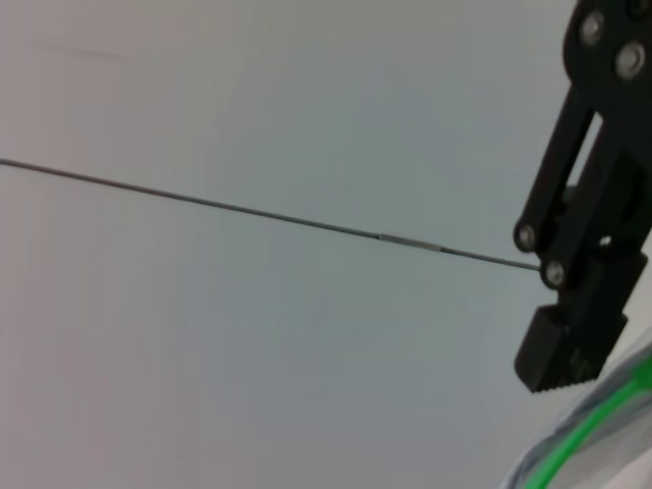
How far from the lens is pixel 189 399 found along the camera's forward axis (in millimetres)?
386

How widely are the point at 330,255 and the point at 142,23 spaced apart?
0.20m

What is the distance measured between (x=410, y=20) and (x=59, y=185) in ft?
0.84

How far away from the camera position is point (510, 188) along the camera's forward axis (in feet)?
1.39

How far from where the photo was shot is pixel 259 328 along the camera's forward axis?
0.40 m

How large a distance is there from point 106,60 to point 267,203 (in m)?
0.14

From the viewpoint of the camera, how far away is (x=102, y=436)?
378 mm

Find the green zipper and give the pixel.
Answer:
(576,437)

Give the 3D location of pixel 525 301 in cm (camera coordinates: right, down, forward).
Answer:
(13.8, 3.6, 41.8)

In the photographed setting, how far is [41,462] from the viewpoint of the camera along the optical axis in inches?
14.65

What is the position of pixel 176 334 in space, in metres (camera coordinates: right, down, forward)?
(-0.090, 0.056, 0.395)

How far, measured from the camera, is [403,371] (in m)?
0.40

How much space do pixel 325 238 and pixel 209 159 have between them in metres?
0.09

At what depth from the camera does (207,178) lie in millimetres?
415

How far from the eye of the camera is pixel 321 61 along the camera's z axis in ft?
1.38
